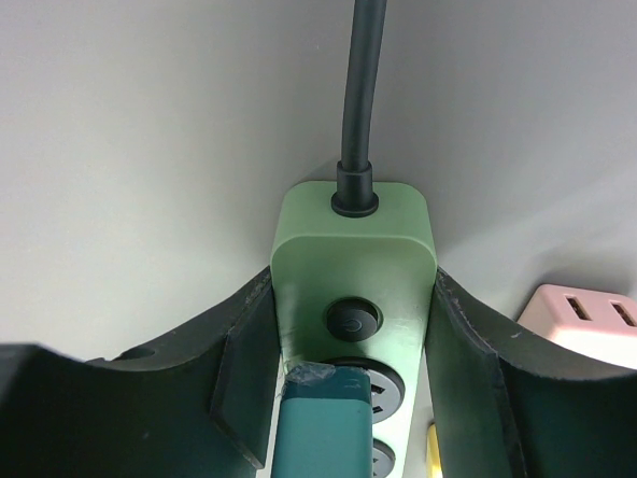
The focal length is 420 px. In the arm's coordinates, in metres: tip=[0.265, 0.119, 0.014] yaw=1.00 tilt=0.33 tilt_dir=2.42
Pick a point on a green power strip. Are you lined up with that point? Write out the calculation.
Green power strip: at (377, 257)
Spot straight below the gripper: (352, 274)
Error right in the image ≈ 0.006 m
Error up in the image ≈ 0.026 m
Image right, in the arm's axes = (cos(yaw), sin(yaw)) = (cos(1.00), sin(1.00)) = (0.540, 0.841)
Image up, in the arm's axes = (-sin(yaw), cos(yaw)) = (-0.841, 0.540)
Move = error right * image right + error up * image up = 0.006 * (0.540, 0.841) + 0.026 * (-0.841, 0.540) = (-0.019, 0.019) m
Goal = tip + move = (0.265, 0.119) + (-0.019, 0.019) = (0.246, 0.138) m
Length of the move = sqrt((-0.019)^2 + 0.019^2) = 0.027 m
Lined up (within 0.02 m)? 0.027 >= 0.02, so no
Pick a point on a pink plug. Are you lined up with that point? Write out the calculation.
Pink plug: at (600, 326)
Spot straight below the gripper: (352, 274)
Error right in the image ≈ 0.082 m
Error up in the image ≈ -0.009 m
Image right, in the arm's axes = (cos(yaw), sin(yaw)) = (cos(1.00), sin(1.00)) = (0.540, 0.841)
Image up, in the arm's axes = (-sin(yaw), cos(yaw)) = (-0.841, 0.540)
Move = error right * image right + error up * image up = 0.082 * (0.540, 0.841) + (-0.009) * (-0.841, 0.540) = (0.052, 0.064) m
Goal = tip + move = (0.265, 0.119) + (0.052, 0.064) = (0.317, 0.183) m
Length of the move = sqrt(0.052^2 + 0.064^2) = 0.082 m
Lined up (within 0.02 m)? 0.082 >= 0.02, so no
